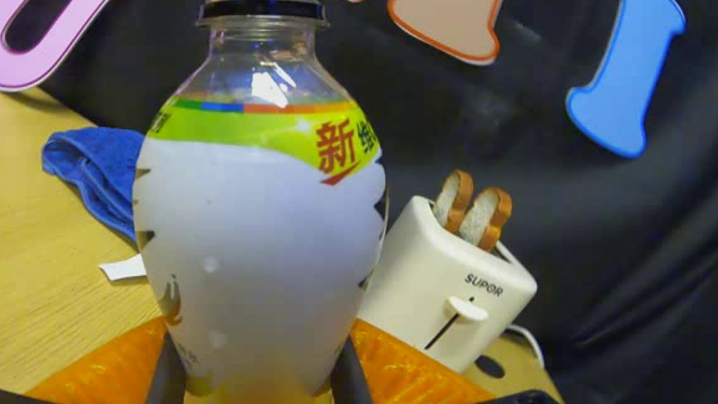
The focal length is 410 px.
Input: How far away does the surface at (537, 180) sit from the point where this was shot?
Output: 19.1in.
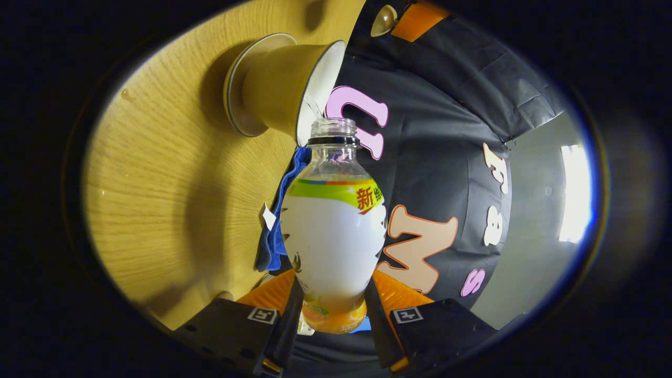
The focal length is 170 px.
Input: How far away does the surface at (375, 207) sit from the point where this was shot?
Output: 3.4in.
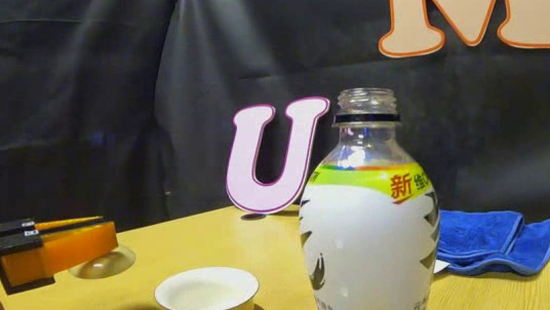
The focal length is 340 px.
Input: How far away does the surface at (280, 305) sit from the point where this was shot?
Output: 12.8in.
